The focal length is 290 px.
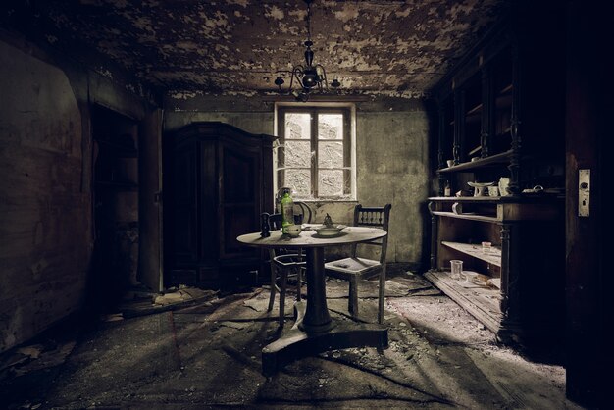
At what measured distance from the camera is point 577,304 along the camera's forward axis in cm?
157

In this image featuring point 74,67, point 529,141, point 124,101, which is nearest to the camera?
point 529,141

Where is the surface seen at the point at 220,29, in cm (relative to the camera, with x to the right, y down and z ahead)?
(-85, -171, 286)

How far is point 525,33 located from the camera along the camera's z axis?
2365 mm

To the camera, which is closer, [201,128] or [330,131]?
[201,128]

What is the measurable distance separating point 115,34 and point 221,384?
3312mm

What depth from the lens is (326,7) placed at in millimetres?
2504

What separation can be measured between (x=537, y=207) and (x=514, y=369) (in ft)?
3.81

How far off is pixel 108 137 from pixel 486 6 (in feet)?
14.2

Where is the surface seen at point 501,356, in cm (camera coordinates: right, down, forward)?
(138, 107, 207)

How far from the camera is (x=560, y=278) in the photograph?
7.21ft

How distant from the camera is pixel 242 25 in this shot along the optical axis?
109 inches

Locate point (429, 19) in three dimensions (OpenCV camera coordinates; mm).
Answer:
(1122, -1707, 2689)

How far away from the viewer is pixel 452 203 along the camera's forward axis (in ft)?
12.5

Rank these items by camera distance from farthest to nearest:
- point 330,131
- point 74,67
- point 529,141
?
point 330,131 > point 74,67 > point 529,141

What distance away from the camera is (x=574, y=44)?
1582 millimetres

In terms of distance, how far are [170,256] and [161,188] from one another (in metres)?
0.91

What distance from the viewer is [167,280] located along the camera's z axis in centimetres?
384

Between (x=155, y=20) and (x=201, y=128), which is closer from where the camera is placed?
(x=155, y=20)

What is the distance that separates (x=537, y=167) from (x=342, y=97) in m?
2.69

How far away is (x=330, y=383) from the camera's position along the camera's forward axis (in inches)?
69.5

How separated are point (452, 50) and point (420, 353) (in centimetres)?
314

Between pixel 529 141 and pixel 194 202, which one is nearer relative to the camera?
pixel 529 141
